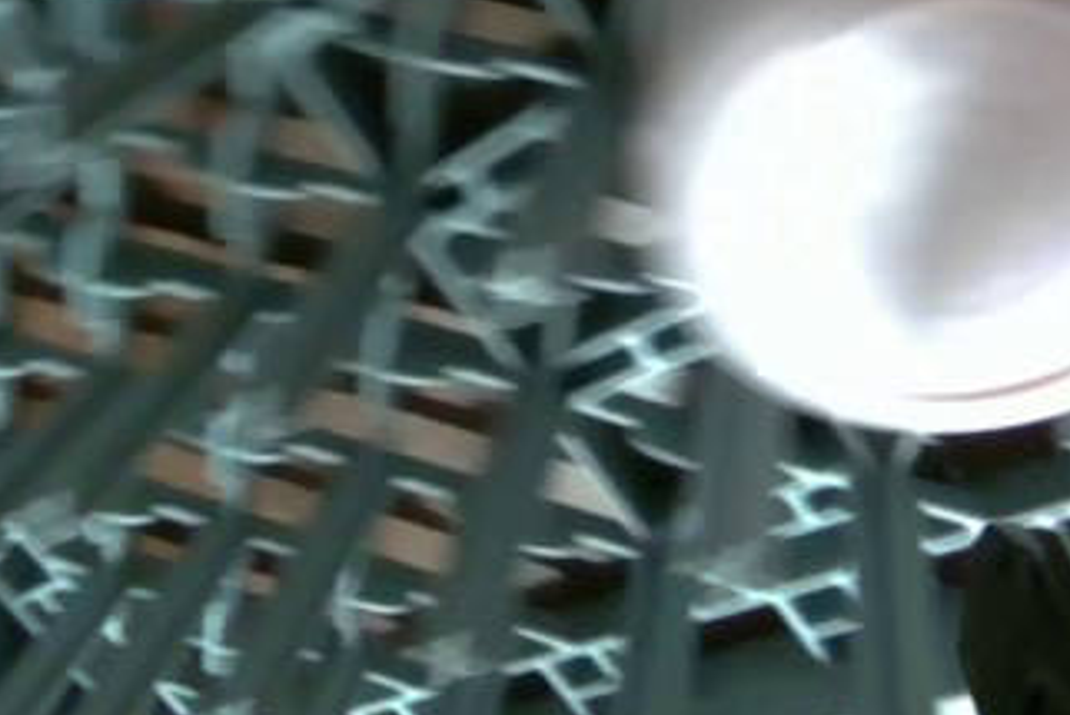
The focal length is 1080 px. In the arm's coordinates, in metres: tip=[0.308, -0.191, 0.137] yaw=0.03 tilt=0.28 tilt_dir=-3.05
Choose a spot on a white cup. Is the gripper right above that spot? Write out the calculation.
White cup: at (958, 128)
Going straight down, the gripper lands at: (557, 288)
Offset right in the picture: about 0.042 m
Offset up in the picture: about 0.035 m
Picture right, in the arm's axes = (cos(yaw), sin(yaw)) = (cos(0.03), sin(0.03)) = (1.000, 0.030)
Picture up, in the arm's axes = (-sin(yaw), cos(yaw)) = (-0.030, 1.000)
Move = offset right * picture right + offset up * picture up = 0.042 * (1.000, 0.030) + 0.035 * (-0.030, 1.000) = (0.041, 0.036) m
Target = tip + move = (0.308, -0.191) + (0.041, 0.036) = (0.349, -0.155) m
Length of the move = sqrt(0.041^2 + 0.036^2) = 0.055 m
Lined up (within 0.02 m)? 0.055 >= 0.02, so no
